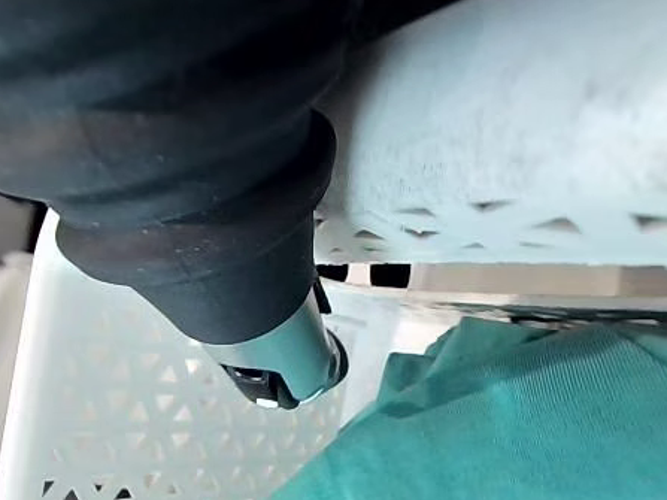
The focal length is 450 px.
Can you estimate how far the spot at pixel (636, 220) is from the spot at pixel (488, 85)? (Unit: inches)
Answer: 1.3 inches
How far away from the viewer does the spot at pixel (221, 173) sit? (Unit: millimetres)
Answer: 62 millimetres
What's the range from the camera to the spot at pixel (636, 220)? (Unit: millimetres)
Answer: 74 millimetres
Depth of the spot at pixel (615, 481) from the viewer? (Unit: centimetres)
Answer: 9.6 centimetres
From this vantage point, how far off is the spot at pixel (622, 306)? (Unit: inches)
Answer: 4.4 inches
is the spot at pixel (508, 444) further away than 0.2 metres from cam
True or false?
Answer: false
